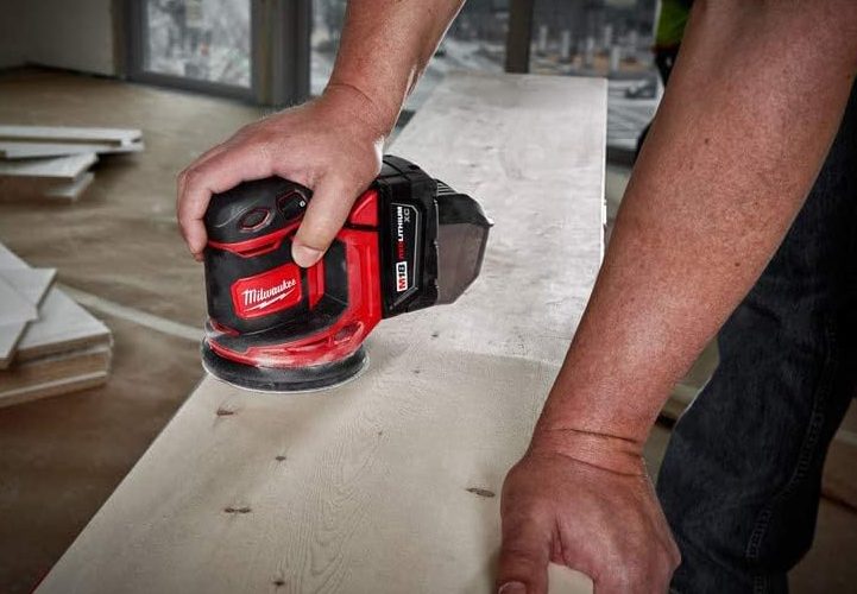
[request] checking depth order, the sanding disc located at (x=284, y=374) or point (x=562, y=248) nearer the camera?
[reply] the sanding disc located at (x=284, y=374)
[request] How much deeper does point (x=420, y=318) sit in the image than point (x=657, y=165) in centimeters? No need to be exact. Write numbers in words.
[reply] thirty-five centimetres
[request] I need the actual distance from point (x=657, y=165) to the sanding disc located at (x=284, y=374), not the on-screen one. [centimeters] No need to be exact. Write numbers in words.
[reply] thirty-seven centimetres
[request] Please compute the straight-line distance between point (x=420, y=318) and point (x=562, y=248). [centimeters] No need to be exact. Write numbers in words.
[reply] twenty-two centimetres
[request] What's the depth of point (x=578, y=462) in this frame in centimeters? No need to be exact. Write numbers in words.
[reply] ninety-three centimetres
